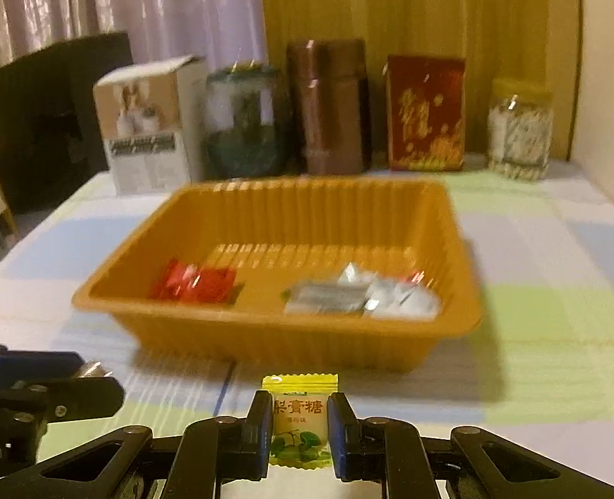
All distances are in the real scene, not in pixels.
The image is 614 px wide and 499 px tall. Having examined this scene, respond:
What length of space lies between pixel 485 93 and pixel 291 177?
33.8 cm

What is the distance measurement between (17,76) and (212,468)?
0.957 m

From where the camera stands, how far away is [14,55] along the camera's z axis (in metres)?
1.338

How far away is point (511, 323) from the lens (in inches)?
11.68

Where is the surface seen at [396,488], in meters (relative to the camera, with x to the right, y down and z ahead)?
(0.016, 0.041, 0.061)

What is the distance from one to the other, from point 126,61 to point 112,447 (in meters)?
1.055

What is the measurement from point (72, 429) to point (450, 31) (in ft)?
2.194

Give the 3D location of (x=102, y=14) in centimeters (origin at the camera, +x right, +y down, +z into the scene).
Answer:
(-77.1, -93.7, 127.1)

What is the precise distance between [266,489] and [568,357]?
0.768 feet

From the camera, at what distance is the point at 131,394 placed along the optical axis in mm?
266

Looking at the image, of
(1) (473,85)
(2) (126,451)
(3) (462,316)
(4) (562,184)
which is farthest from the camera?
(1) (473,85)

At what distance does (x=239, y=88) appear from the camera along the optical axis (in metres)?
0.522

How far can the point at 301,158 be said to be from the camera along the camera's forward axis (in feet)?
1.937

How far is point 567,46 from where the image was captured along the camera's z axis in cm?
51.5

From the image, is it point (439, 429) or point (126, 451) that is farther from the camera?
point (439, 429)

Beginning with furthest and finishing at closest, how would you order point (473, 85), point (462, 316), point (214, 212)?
1. point (473, 85)
2. point (214, 212)
3. point (462, 316)

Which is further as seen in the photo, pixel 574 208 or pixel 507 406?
pixel 574 208

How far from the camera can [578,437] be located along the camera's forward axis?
19.9 centimetres

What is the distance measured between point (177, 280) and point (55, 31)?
162.8 cm

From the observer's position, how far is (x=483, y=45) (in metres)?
0.544

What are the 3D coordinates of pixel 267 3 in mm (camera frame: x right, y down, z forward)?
(-57, -378, 548)

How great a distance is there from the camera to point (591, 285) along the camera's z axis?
328 millimetres

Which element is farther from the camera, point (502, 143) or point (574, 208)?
point (502, 143)
